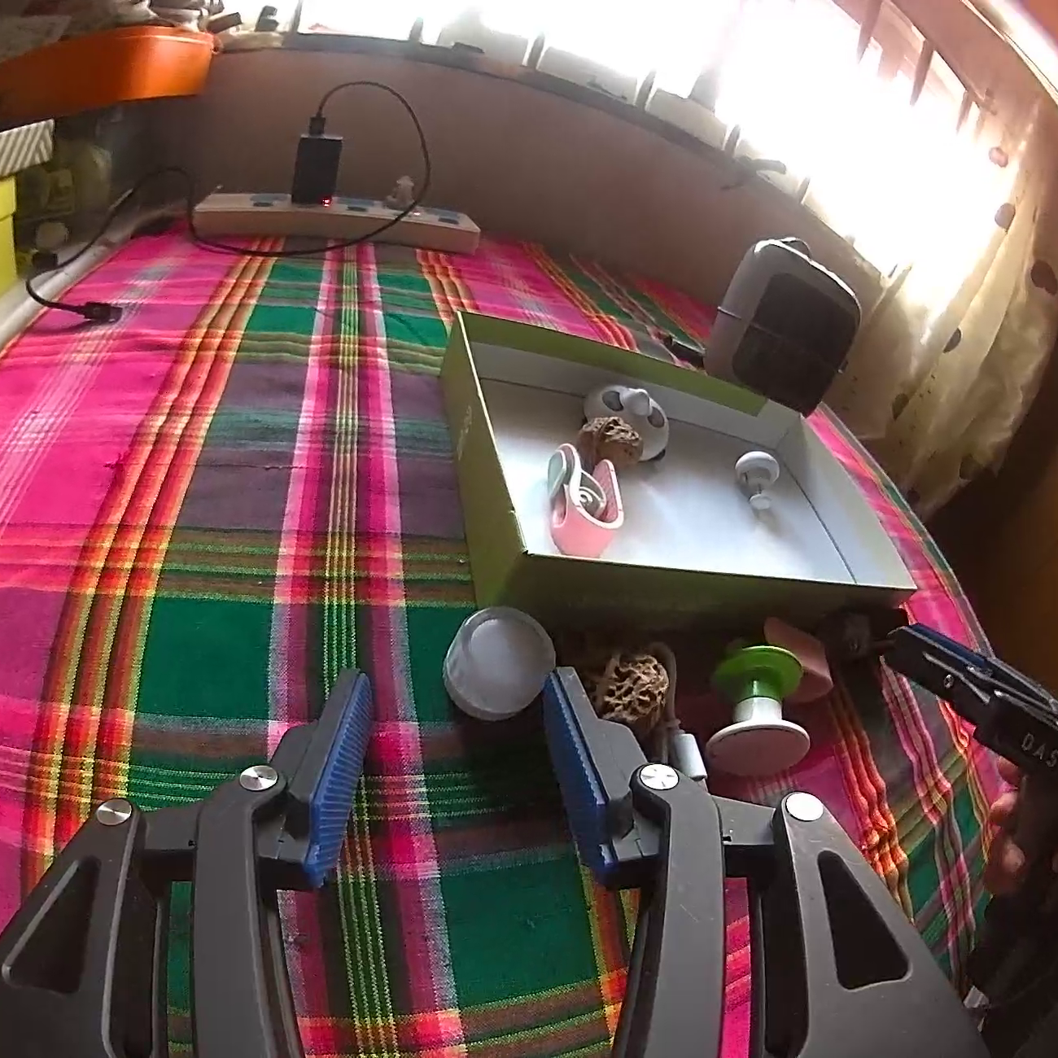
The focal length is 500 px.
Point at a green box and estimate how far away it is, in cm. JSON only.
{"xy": [486, 489], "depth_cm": 15.4}
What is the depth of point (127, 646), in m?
0.115
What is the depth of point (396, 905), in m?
0.094
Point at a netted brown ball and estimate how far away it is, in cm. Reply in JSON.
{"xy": [634, 682], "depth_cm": 11.9}
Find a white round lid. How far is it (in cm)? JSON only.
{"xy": [500, 664], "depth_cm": 12.4}
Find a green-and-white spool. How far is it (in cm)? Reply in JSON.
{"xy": [756, 701], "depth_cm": 12.8}
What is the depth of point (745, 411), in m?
0.265
